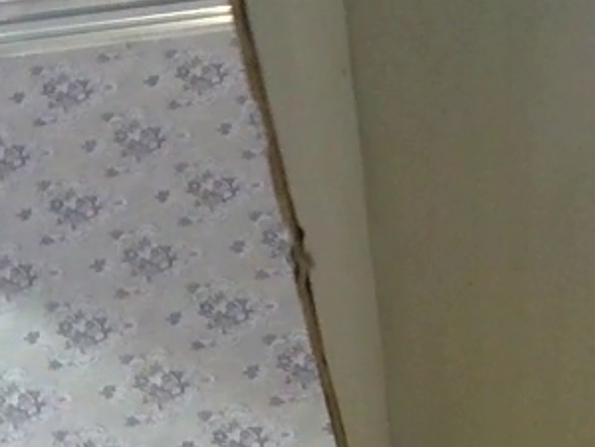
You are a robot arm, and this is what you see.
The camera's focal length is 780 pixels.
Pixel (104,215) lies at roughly 75.1 centimetres from the camera.
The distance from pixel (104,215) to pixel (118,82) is 13.3 centimetres.
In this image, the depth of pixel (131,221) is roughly 74.7 centimetres.
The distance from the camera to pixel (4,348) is 72.9 centimetres.
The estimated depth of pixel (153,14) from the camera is 77.4 centimetres.
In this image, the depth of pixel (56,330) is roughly 72.9 centimetres.
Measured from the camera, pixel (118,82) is 78.0 centimetres away.
